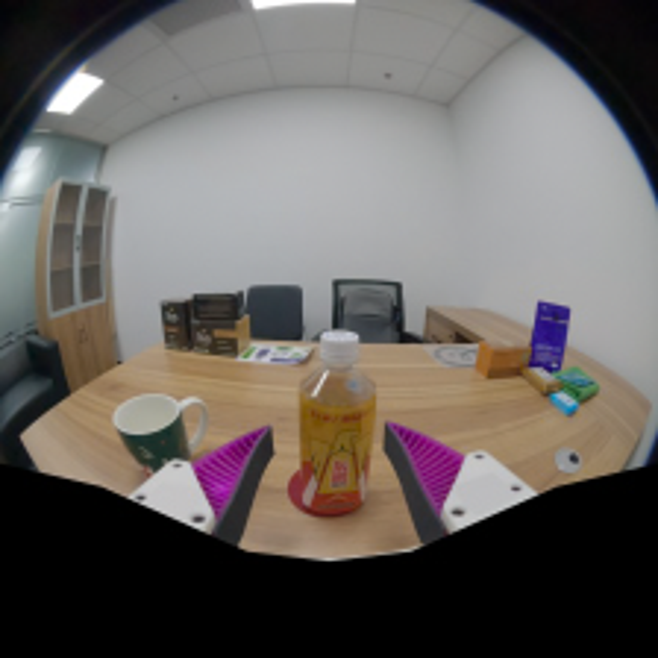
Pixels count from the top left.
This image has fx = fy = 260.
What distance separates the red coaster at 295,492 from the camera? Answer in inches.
9.0 in
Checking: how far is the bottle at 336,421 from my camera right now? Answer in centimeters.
16.7 cm
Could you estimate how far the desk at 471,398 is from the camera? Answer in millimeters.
444 mm
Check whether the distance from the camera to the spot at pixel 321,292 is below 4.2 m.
Yes
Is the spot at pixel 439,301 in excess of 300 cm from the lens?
No
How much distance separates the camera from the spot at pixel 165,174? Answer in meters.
1.529 m
